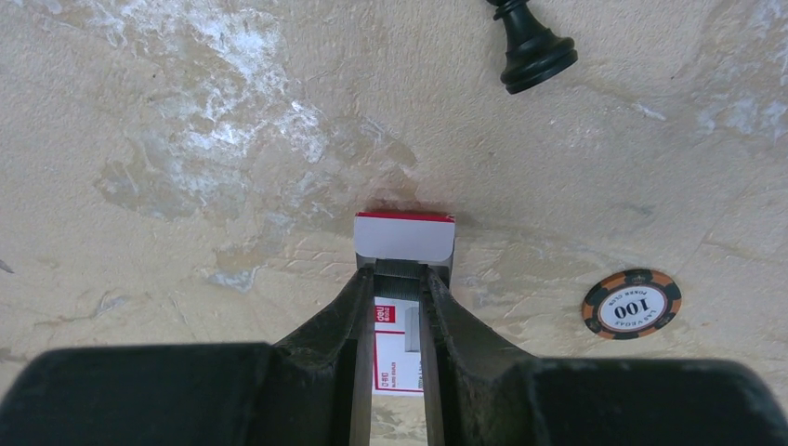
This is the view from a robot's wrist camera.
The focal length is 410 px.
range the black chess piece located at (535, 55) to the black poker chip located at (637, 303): 121 mm
